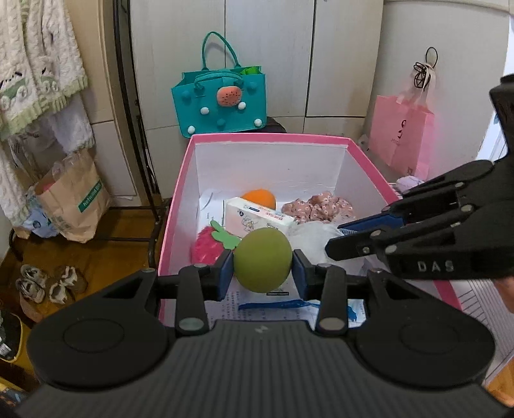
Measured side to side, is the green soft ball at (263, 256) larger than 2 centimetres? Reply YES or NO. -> YES.
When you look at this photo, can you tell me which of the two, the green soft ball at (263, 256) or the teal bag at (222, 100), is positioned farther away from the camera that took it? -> The teal bag.
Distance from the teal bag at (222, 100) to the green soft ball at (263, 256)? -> About 0.659 metres.
